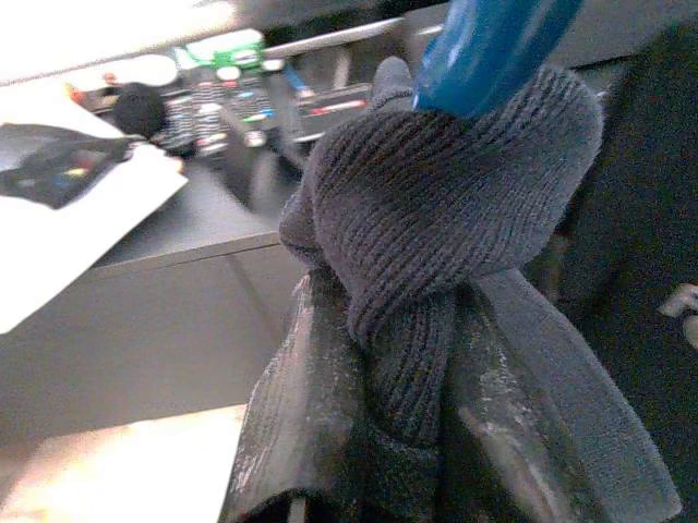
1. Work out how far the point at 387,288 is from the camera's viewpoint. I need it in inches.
2.3 inches
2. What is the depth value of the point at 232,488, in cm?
5.4 centimeters
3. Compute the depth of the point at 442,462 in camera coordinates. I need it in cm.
6.0 centimeters
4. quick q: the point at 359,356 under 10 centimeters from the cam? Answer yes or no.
Yes
